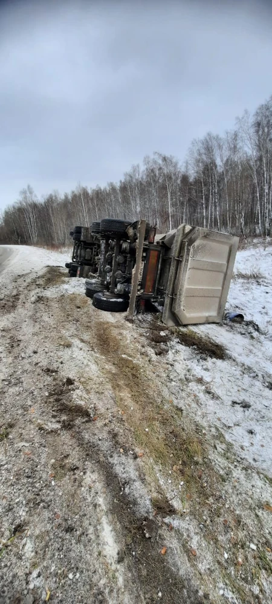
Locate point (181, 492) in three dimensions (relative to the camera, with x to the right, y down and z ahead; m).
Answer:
(0.30, 1.27, 1.65)

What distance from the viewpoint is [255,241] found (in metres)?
16.0

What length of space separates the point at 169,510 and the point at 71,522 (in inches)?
23.3

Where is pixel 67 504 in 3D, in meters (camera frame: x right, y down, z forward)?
(-0.40, 1.19, 1.46)

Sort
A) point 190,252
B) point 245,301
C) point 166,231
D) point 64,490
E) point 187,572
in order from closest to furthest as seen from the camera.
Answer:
point 187,572, point 64,490, point 190,252, point 245,301, point 166,231

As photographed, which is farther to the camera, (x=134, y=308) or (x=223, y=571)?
(x=134, y=308)

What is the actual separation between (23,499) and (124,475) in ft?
2.03

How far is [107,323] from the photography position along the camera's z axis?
167 inches

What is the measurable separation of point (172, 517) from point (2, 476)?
108 centimetres

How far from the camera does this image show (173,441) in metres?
2.02

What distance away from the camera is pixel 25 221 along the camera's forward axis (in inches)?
1741

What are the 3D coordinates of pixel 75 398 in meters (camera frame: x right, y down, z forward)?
(-0.56, 0.90, 2.29)

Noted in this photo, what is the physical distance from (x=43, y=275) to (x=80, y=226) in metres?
2.16

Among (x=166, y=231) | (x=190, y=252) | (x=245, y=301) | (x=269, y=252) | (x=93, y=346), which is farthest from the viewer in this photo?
(x=166, y=231)

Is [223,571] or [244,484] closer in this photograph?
[223,571]

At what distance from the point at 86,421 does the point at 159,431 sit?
0.61 meters

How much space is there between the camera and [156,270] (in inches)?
184

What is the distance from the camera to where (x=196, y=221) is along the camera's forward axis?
26.0m

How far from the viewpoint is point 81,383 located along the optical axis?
252 cm

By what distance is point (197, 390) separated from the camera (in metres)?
2.69

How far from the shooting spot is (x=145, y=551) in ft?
4.32

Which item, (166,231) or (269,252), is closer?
(269,252)

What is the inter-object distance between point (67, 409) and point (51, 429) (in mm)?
225
